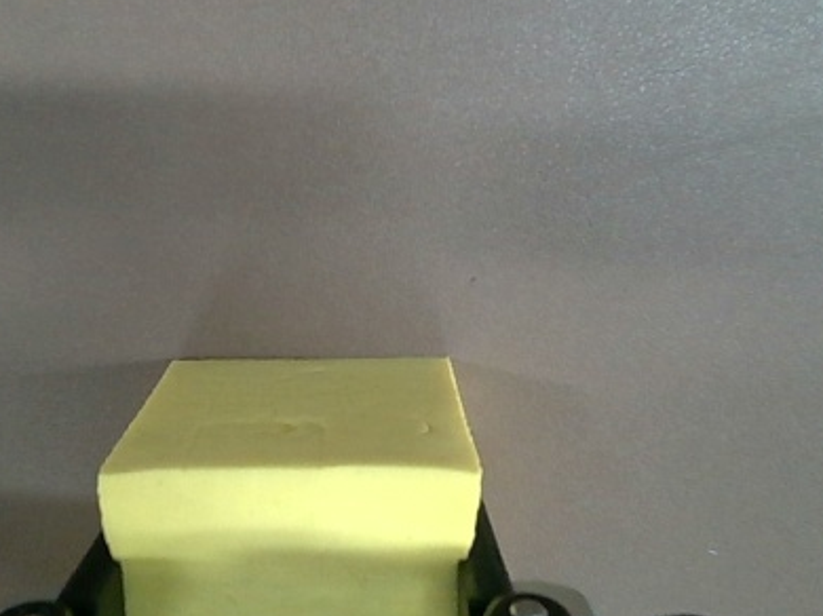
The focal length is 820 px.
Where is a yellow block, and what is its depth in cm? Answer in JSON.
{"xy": [290, 501], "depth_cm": 12.7}
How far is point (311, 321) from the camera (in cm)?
18.4
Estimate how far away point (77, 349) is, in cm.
18.6
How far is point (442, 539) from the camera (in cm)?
12.9
